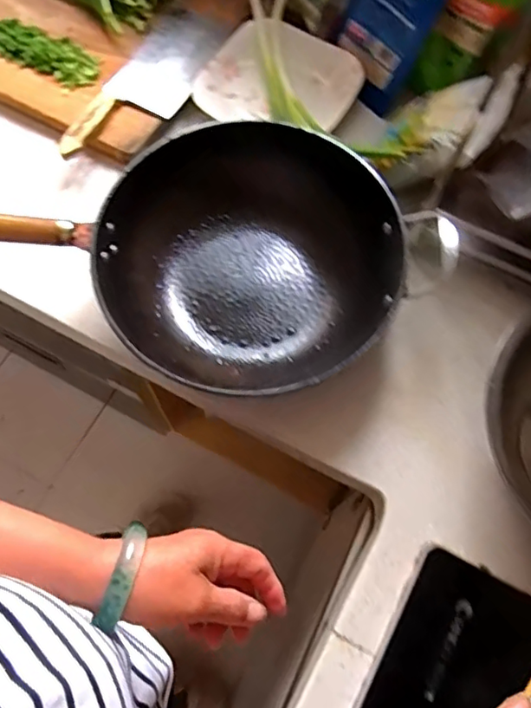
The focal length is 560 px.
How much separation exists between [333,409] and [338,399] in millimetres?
12

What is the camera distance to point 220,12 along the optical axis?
0.805 metres

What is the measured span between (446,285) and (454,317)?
43 millimetres

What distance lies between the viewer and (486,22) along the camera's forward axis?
0.671 m

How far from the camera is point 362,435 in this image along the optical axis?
61.7 cm

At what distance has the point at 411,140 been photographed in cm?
65.7

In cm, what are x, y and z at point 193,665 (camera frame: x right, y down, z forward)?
(-16.2, 70.2, 122.5)

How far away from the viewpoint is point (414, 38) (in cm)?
72.6

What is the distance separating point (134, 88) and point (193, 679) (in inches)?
46.22

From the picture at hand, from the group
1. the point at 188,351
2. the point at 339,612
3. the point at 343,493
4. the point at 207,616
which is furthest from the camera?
the point at 343,493

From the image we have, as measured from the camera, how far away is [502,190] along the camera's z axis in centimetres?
56.9

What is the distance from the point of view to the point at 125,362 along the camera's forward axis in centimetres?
65.3

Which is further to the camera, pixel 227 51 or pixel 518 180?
pixel 227 51

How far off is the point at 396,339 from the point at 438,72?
35.8 cm

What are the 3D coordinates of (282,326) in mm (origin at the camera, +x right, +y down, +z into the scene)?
(20, -31, 652)

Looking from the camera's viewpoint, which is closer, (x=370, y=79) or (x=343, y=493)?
(x=370, y=79)

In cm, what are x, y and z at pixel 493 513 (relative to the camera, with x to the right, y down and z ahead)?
(23.0, 16.2, 56.3)

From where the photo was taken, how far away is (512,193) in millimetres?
555

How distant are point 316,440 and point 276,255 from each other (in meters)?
0.231

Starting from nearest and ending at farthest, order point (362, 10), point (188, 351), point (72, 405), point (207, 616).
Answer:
point (207, 616)
point (188, 351)
point (362, 10)
point (72, 405)

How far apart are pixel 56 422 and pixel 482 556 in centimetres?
112.8

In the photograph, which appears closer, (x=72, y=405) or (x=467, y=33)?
(x=467, y=33)

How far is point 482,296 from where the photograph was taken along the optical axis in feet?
2.248
